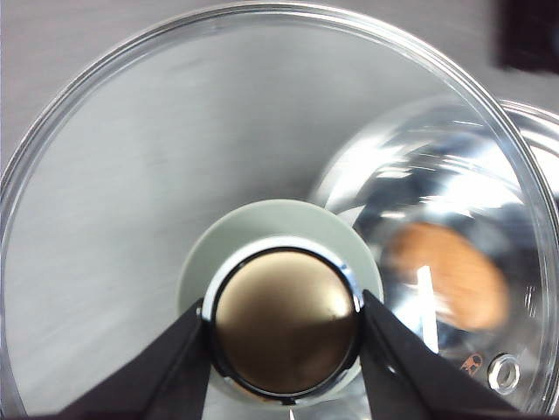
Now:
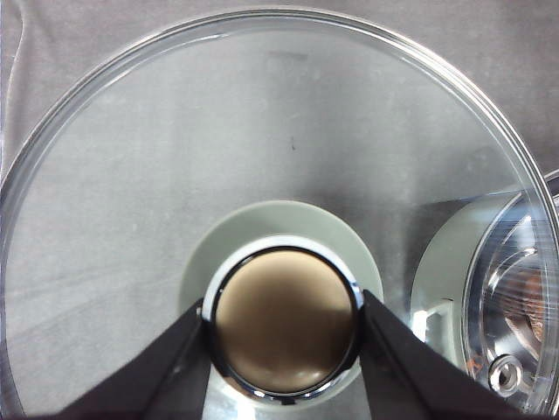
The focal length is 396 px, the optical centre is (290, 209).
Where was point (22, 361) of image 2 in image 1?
out of view
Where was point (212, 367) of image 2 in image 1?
moved
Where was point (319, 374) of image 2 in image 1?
moved
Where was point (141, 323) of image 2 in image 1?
[38, 382]
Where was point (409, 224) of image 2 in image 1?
hidden
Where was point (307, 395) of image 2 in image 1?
moved
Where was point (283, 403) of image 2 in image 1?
moved
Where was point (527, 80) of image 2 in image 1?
hidden
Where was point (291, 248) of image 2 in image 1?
moved
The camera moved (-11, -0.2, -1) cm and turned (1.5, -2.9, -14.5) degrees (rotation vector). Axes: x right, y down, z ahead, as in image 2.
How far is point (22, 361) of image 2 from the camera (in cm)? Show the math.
In image 1: out of view, so can't triangulate
Depth ~ 40.7 cm
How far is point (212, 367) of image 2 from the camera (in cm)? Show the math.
In image 1: it moved, so can't triangulate
Depth ~ 12.1 cm
